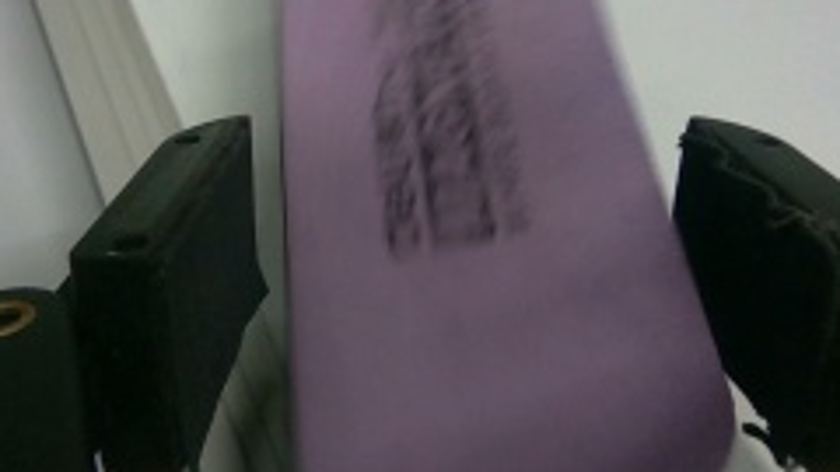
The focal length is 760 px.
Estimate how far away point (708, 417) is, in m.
0.077
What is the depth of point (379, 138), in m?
0.098
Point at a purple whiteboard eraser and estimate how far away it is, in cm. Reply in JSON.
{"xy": [512, 400], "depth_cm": 8.0}
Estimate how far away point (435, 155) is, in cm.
9.4
